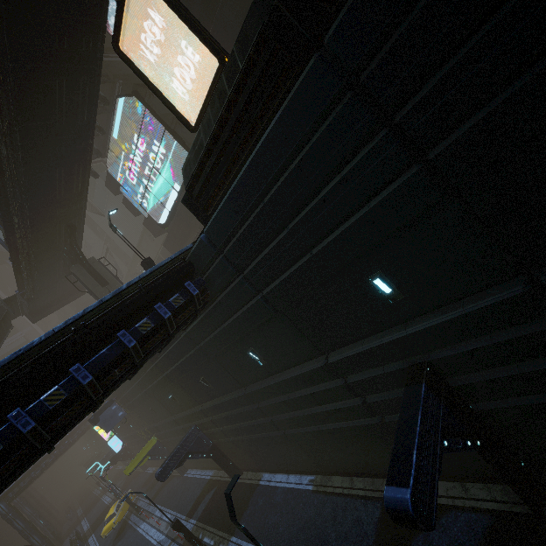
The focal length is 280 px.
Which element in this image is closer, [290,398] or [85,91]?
[290,398]

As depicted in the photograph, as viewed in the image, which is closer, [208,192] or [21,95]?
[208,192]

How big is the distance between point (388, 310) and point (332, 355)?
2.87 meters

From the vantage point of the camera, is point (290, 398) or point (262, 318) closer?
point (262, 318)

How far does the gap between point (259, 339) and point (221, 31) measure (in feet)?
56.5

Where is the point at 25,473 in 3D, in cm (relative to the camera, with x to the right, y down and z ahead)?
(-3422, 2782, 3889)

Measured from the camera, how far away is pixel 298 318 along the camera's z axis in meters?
9.34

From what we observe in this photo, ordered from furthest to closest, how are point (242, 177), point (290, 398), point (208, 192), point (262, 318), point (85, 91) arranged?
point (85, 91)
point (290, 398)
point (262, 318)
point (208, 192)
point (242, 177)

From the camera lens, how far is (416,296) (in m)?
6.87

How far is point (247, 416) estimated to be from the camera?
48.8ft

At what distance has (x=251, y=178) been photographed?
23.7 ft

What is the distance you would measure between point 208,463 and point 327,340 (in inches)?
872

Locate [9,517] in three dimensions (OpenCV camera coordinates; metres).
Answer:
(-34.26, 31.78, 36.48)

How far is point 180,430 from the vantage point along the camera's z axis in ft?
74.1

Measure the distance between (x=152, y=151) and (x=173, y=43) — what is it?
1620cm

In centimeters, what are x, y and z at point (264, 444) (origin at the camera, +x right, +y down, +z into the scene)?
(-46, 955, 1562)

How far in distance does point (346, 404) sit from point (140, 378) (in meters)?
16.9

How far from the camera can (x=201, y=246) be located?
378 inches

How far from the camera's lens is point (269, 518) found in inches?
576

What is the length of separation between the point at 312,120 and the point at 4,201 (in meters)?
21.5

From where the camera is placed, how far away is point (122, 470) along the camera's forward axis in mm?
54560

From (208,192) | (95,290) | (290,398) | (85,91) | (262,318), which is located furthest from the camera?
(95,290)

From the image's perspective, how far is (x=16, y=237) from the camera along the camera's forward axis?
68.1ft
